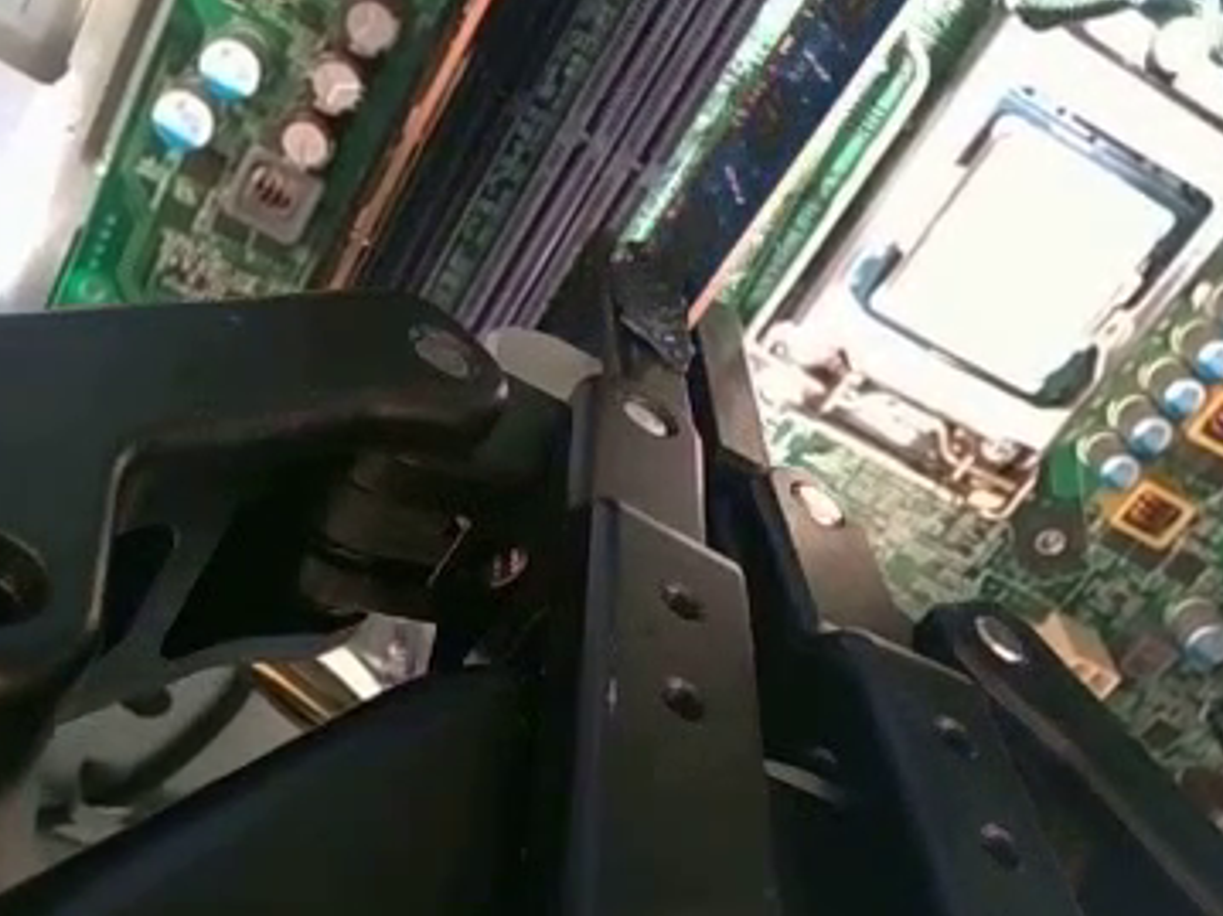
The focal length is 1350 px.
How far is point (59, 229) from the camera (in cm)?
20.1
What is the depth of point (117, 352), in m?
0.092
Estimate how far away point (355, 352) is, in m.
0.108
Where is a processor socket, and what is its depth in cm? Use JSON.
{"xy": [996, 257], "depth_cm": 19.1}
